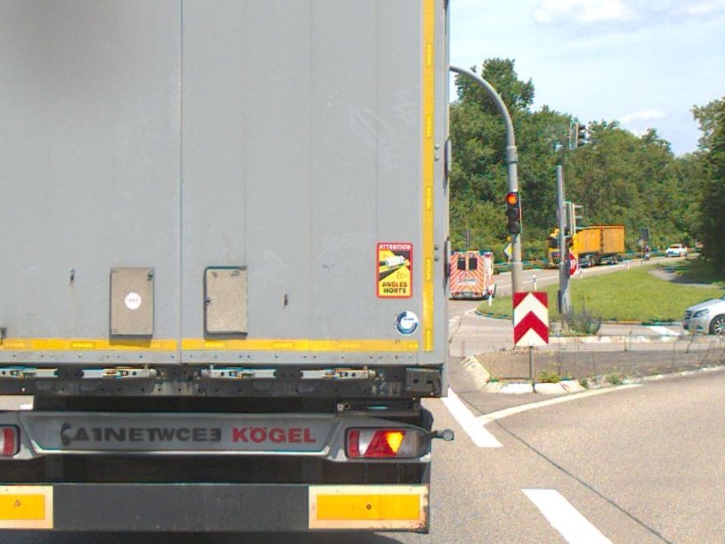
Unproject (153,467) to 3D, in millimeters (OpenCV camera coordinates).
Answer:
(-1132, 1008, 7637)

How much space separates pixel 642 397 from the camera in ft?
62.8

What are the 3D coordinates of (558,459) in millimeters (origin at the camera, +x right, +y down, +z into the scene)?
(1740, 1595, 12697)

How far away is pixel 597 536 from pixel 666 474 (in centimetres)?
319

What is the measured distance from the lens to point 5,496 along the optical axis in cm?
671

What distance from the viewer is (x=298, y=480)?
729cm

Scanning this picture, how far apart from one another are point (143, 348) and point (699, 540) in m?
3.97

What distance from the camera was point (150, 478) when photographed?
779cm

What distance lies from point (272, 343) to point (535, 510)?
11.8ft

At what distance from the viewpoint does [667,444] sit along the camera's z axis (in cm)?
1388

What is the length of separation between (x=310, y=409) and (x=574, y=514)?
1978 mm

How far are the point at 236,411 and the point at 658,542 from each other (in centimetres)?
362

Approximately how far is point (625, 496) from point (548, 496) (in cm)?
59

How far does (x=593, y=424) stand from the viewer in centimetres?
1591

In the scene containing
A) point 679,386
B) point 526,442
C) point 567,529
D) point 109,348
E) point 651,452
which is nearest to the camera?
point 109,348

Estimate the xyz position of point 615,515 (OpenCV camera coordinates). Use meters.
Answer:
(1.69, 1.55, 9.55)

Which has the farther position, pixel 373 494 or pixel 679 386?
pixel 679 386

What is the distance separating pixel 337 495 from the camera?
675cm

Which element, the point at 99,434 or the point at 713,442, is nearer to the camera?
the point at 99,434

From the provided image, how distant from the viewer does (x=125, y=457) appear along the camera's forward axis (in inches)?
286

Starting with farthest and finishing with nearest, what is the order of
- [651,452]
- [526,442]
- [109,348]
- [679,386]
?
[679,386]
[526,442]
[651,452]
[109,348]

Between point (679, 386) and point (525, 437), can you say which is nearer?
point (525, 437)

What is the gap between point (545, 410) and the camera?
17633 millimetres
